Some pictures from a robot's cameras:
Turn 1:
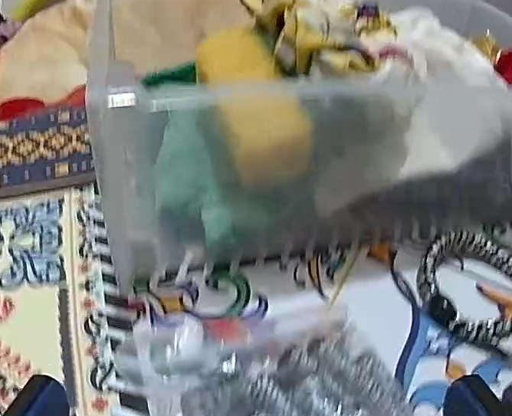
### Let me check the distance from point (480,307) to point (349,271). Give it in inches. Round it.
2 inches

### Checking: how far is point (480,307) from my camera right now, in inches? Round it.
7 inches

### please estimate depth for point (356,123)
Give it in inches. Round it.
6 inches

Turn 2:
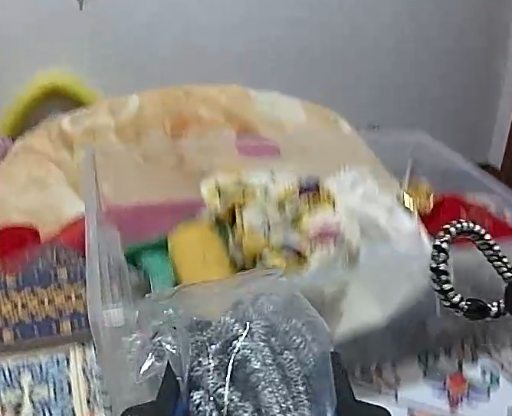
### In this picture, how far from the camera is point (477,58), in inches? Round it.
82 inches

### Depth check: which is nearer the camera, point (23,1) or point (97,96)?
point (23,1)

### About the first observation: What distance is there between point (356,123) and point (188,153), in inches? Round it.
2 inches

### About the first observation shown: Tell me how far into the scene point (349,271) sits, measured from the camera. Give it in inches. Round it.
7 inches

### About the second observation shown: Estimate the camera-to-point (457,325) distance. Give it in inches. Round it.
10 inches

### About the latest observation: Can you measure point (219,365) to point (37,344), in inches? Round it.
7 inches

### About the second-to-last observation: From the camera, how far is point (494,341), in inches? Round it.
6 inches

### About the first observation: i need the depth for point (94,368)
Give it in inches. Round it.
5 inches

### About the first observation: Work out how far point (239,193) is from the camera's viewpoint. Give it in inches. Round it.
6 inches

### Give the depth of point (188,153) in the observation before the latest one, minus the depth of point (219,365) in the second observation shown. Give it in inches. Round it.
1 inch

